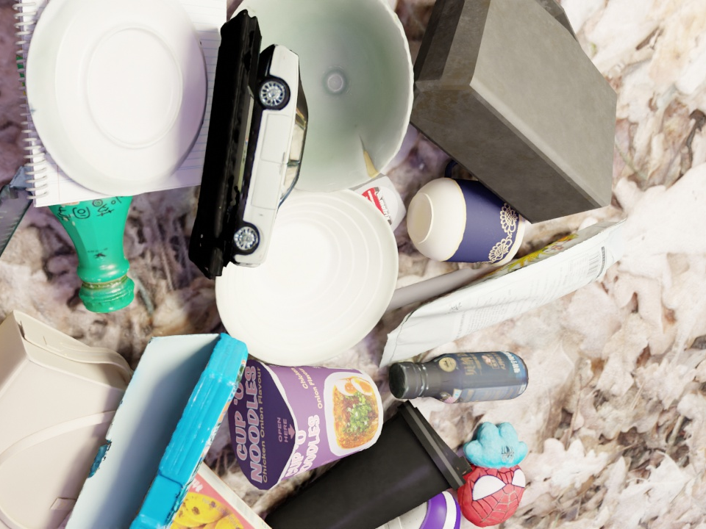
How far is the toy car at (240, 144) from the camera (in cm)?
52.1
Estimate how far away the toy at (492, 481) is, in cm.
82.8
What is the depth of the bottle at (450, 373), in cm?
75.1
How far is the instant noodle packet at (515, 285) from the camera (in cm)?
71.0
